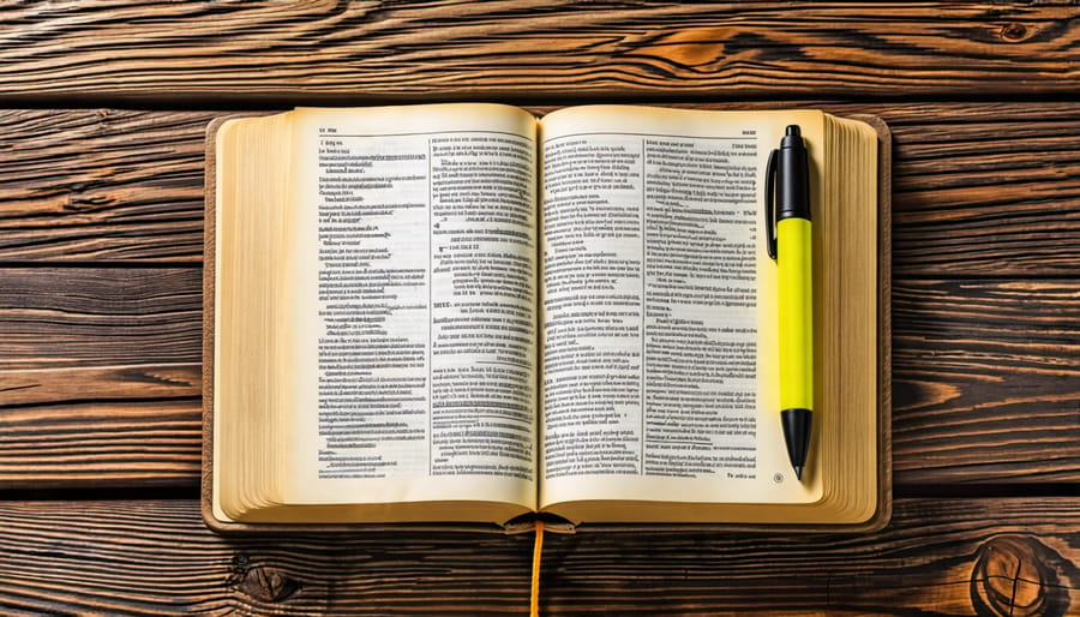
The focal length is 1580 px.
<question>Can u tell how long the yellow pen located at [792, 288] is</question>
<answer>5.5 in</answer>
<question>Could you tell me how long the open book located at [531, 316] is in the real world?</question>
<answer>10.8 in</answer>
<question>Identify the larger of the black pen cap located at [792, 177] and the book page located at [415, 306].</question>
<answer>the book page</answer>
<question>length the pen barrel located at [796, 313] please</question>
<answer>3.0 in</answer>
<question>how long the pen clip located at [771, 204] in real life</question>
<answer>1.7 in</answer>
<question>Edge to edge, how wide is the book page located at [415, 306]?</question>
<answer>3.8 in</answer>
